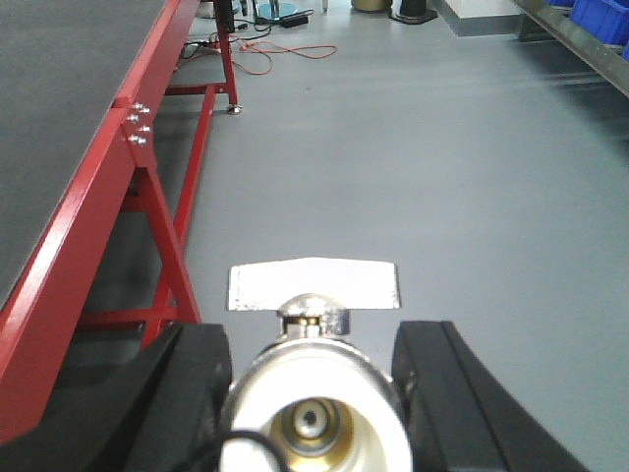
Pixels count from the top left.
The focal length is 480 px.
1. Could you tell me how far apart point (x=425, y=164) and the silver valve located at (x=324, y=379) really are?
1.92 metres
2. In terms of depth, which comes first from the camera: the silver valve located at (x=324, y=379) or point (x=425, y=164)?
The silver valve located at (x=324, y=379)
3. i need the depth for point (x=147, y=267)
1.60 metres
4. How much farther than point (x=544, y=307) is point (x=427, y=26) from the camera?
1.55 metres
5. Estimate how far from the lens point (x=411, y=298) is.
1.46 metres
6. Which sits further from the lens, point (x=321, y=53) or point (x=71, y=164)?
Point (x=321, y=53)
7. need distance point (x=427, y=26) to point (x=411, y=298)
2.11 metres
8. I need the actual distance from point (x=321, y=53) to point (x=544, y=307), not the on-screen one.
1.85 metres
